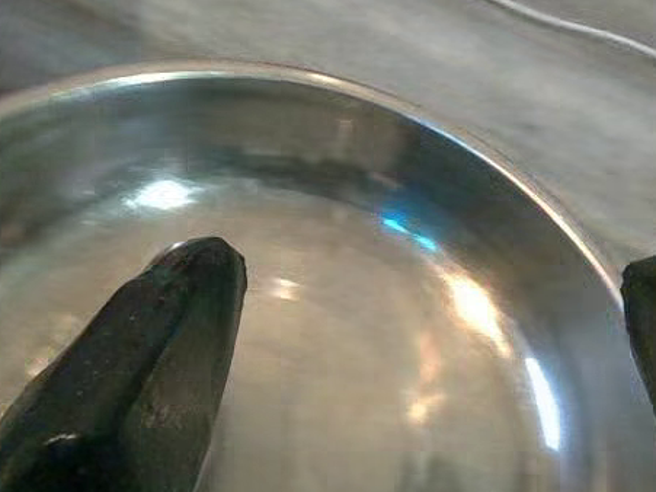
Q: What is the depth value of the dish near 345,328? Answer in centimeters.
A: Around 14.5 centimeters.
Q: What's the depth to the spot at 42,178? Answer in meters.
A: Around 0.133 meters.
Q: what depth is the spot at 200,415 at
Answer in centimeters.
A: Around 8.0 centimeters.
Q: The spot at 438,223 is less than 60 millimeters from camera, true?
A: Nope.
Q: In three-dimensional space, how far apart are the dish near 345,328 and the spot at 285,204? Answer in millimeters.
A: Around 37 millimeters.
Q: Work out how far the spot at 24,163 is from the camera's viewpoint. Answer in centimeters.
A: Around 12.8 centimeters.
